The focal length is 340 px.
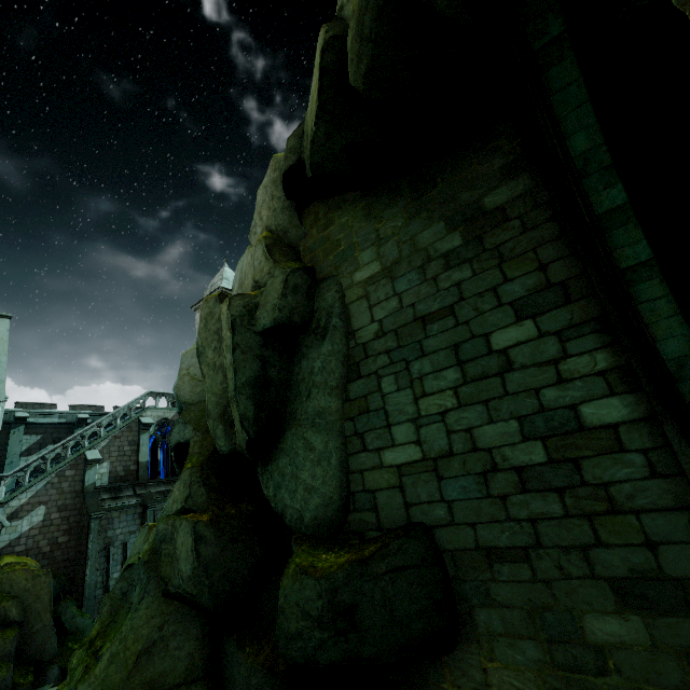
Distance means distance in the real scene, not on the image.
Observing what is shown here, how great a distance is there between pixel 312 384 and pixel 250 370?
1.85m

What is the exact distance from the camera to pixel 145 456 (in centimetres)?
2453

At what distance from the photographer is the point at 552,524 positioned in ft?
19.5

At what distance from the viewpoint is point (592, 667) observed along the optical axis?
5.30 meters

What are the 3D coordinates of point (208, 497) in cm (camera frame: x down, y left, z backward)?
(474, 424, -1073)

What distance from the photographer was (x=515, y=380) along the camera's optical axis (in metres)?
6.70

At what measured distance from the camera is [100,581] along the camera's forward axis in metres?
19.9

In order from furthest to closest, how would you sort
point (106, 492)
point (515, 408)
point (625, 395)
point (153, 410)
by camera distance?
1. point (153, 410)
2. point (106, 492)
3. point (515, 408)
4. point (625, 395)

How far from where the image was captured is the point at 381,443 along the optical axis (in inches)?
323

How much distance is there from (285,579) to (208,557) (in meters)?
3.61

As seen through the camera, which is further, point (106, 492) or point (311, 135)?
point (106, 492)

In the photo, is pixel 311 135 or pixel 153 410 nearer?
pixel 311 135

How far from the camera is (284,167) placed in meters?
10.8

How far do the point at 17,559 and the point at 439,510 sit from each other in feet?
70.4

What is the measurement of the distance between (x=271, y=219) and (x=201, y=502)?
31.4ft

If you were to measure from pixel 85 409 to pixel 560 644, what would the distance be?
33497mm

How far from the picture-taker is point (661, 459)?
17.3 feet

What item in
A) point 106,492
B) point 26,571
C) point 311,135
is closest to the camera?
point 311,135

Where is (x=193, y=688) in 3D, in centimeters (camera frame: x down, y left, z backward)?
(861, 380, -865)

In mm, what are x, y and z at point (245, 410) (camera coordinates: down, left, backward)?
(1783, 2726, -9430)

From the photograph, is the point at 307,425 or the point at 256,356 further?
the point at 256,356

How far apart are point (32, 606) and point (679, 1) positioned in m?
25.4

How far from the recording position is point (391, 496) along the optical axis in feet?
25.6
